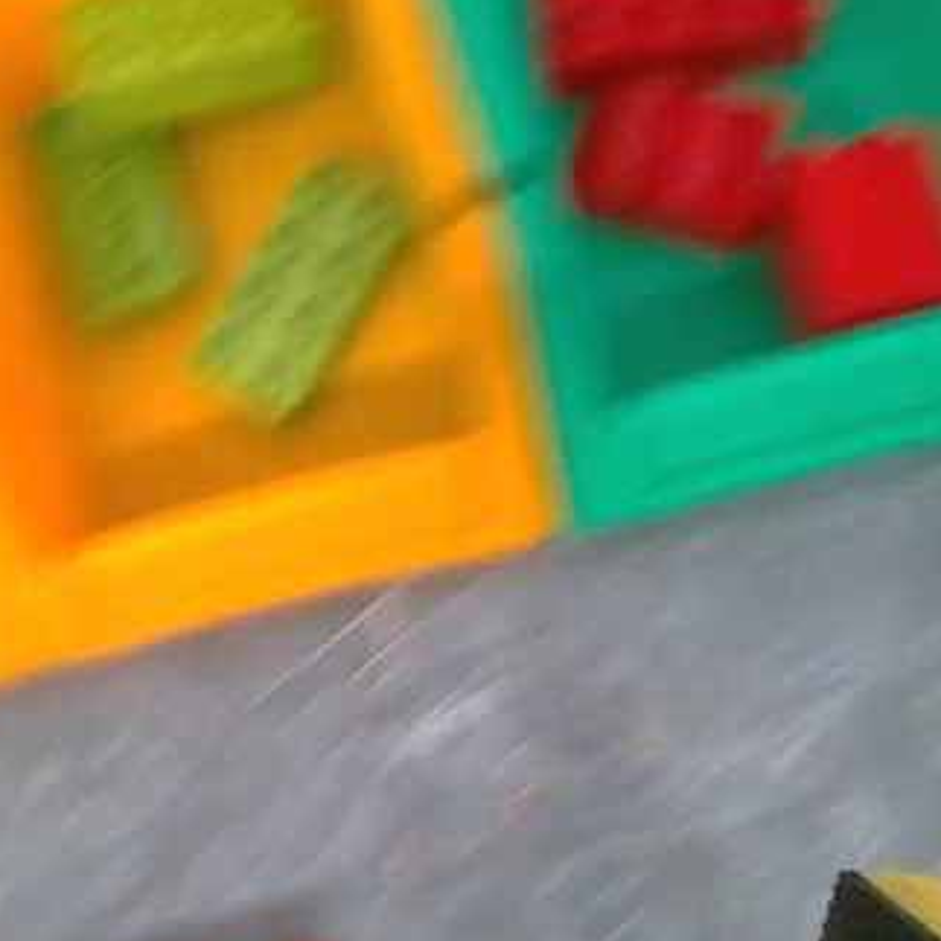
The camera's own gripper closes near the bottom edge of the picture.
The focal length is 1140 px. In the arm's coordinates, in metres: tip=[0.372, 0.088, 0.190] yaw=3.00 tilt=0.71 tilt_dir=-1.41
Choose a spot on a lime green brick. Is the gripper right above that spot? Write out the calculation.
Lime green brick: at (109, 196)
Where the gripper would land: (504, 806)
Error right in the picture ≈ -0.095 m
Error up in the picture ≈ 0.155 m
Picture right, in the arm's axes = (cos(yaw), sin(yaw)) = (cos(3.00), sin(3.00)) = (-0.990, 0.141)
Picture up, in the arm's axes = (-sin(yaw), cos(yaw)) = (-0.141, -0.990)
Move = error right × picture right + error up × picture up = -0.095 × (-0.990, 0.141) + 0.155 × (-0.141, -0.990) = (0.072, -0.167) m
Goal = tip + move = (0.372, 0.088) + (0.072, -0.167) = (0.444, -0.079) m
Distance to move = √(0.072² + (-0.167)²) = 0.182 m
Lined up (within 0.02 m)? 0.182 ≥ 0.02, so no
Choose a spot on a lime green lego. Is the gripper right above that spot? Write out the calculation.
Lime green lego: at (289, 313)
Where the gripper would land: (504, 806)
Error right in the picture ≈ -0.046 m
Error up in the picture ≈ 0.119 m
Picture right, in the arm's axes = (cos(yaw), sin(yaw)) = (cos(3.00), sin(3.00)) = (-0.990, 0.141)
Picture up, in the arm's axes = (-sin(yaw), cos(yaw)) = (-0.141, -0.990)
Move = error right × picture right + error up × picture up = -0.046 × (-0.990, 0.141) + 0.119 × (-0.141, -0.990) = (0.029, -0.124) m
Goal = tip + move = (0.372, 0.088) + (0.029, -0.124) = (0.401, -0.036) m
Distance to move = √(0.029² + (-0.124)²) = 0.127 m
Lined up (within 0.02 m)? 0.127 ≥ 0.02, so no
